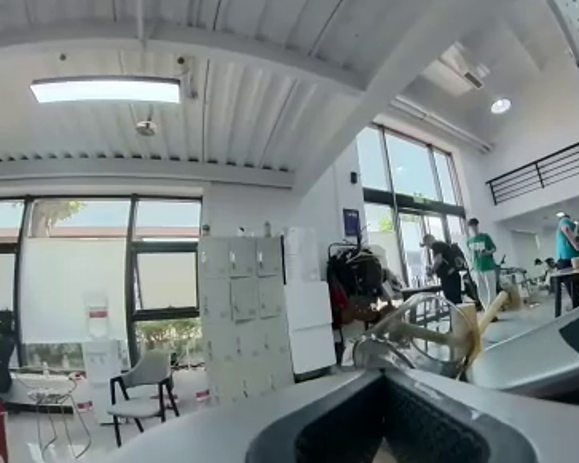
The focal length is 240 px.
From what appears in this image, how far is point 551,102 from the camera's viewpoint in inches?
126.03

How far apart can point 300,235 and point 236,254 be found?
2.545 feet

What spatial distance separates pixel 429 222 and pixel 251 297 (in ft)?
13.771

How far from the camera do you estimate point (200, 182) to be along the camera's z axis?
3.305m

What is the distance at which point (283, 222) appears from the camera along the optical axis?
3.469 m

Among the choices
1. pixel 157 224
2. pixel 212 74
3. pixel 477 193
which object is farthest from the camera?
pixel 477 193

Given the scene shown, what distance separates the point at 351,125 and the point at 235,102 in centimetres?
112.4

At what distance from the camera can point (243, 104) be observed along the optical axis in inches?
90.82

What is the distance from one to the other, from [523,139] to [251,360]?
7541 mm

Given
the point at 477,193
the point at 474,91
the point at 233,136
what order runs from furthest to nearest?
1. the point at 477,193
2. the point at 474,91
3. the point at 233,136

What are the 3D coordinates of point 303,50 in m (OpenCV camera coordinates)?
(0.017, -1.398, 1.697)

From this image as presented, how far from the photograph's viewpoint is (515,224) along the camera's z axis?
482.1 centimetres

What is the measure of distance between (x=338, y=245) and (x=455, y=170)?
462.2cm

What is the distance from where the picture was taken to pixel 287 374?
2493 millimetres

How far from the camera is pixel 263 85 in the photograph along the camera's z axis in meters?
2.077

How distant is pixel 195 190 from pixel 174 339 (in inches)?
73.86

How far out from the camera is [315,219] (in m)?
3.614

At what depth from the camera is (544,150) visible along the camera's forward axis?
141.81 inches

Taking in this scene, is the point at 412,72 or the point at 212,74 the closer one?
the point at 412,72

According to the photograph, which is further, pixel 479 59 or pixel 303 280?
pixel 479 59

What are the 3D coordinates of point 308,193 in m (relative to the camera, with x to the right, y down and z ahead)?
(0.275, -0.570, 3.706)

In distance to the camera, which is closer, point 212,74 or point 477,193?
point 212,74

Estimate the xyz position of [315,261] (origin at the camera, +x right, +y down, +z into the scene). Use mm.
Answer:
(299, 357, 2945)
